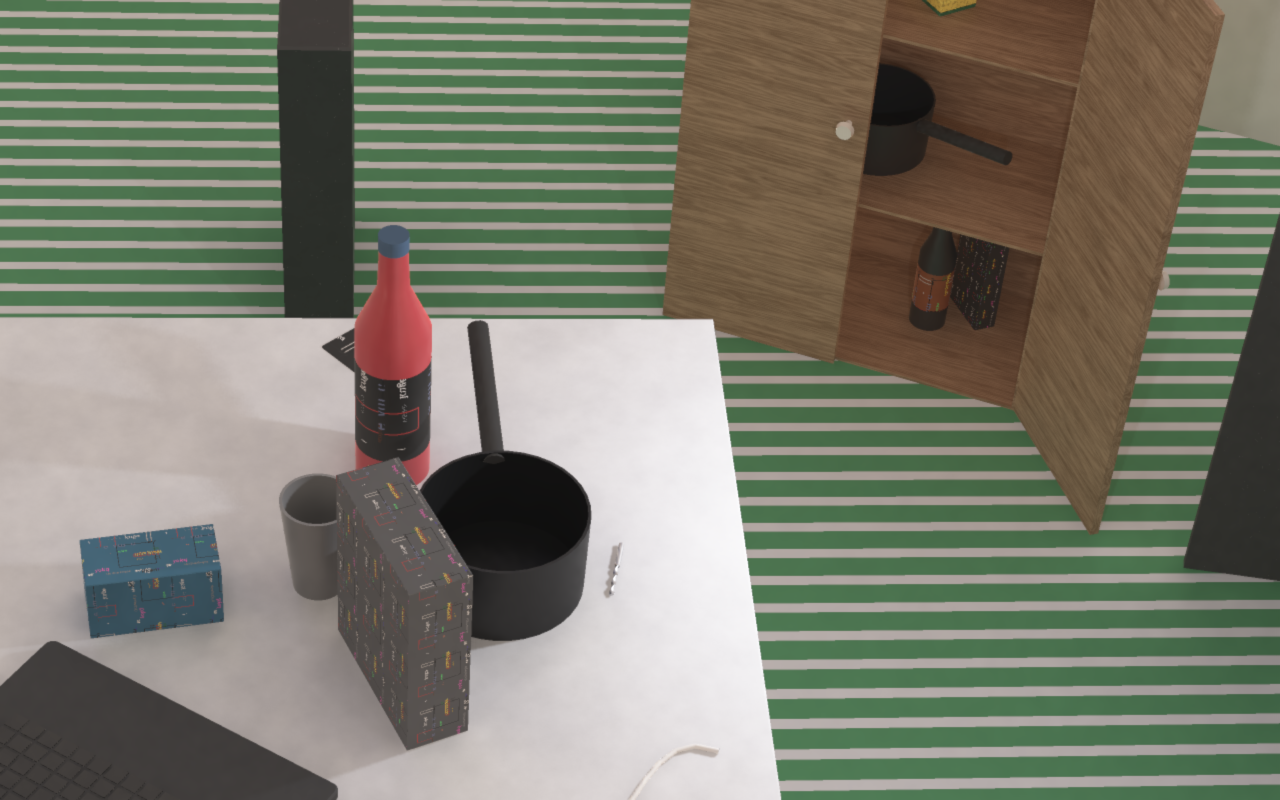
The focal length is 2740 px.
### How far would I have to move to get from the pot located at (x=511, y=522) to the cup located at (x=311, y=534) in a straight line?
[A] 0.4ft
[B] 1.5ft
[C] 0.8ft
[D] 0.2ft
C

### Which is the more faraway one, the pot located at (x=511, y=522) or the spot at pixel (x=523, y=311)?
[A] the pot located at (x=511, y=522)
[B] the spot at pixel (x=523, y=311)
B

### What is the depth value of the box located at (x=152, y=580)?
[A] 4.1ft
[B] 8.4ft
B

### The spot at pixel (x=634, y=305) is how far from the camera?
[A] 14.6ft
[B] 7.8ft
A

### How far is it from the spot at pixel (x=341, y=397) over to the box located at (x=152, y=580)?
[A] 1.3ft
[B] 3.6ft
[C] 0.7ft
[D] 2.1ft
A

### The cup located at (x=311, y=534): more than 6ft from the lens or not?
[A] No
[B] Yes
B

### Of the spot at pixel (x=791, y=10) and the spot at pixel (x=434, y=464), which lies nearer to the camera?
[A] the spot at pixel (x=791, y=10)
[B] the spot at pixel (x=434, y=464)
B

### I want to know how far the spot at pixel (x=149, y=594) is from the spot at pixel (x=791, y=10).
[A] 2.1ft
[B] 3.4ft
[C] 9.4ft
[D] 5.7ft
D

